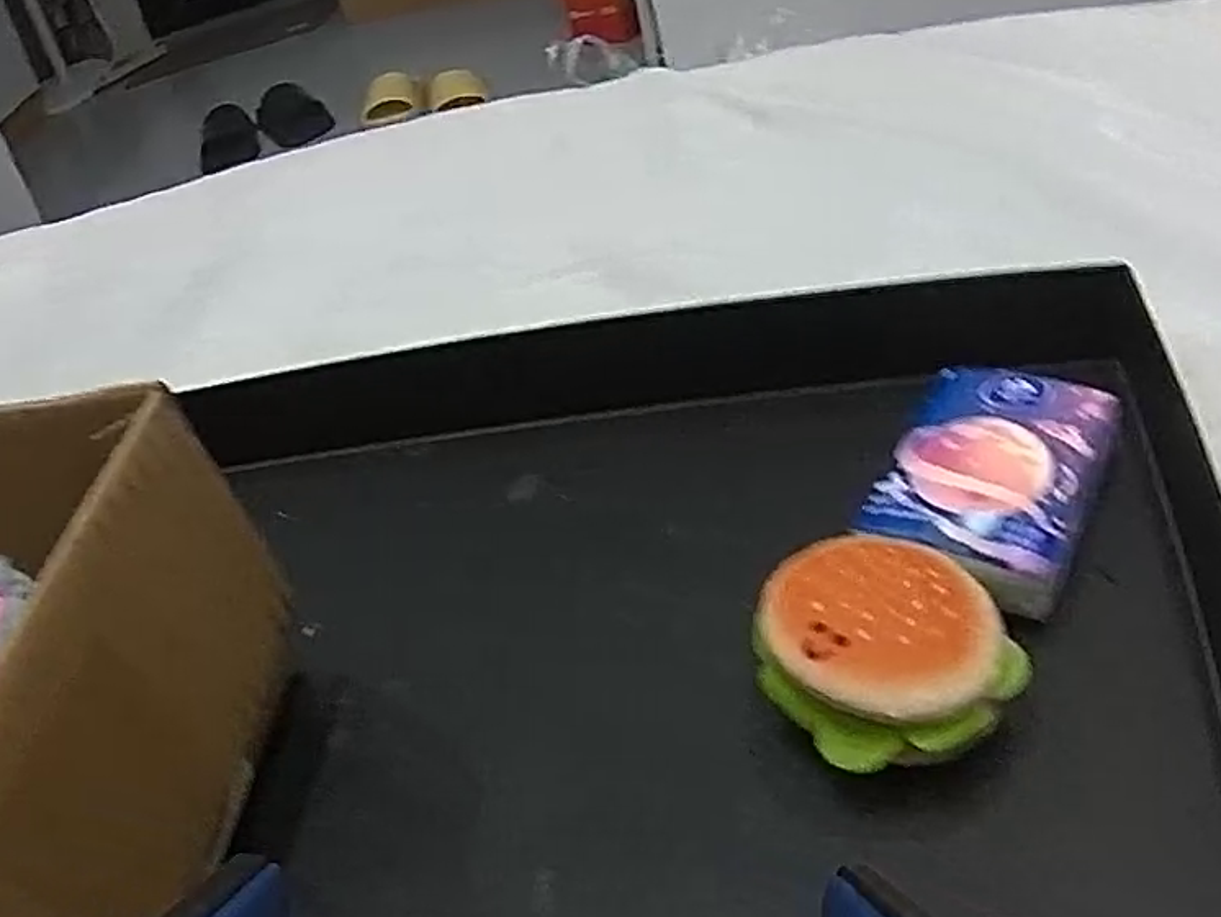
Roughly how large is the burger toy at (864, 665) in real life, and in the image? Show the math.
Physical span ≈ 4.6 cm
Opposite edges: (801, 724), (967, 572)
Apparent span = √((967 − 801)² + (724 − 572)²) = 225 px
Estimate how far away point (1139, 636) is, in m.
0.244
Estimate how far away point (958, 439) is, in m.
0.273
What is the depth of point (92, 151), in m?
2.268
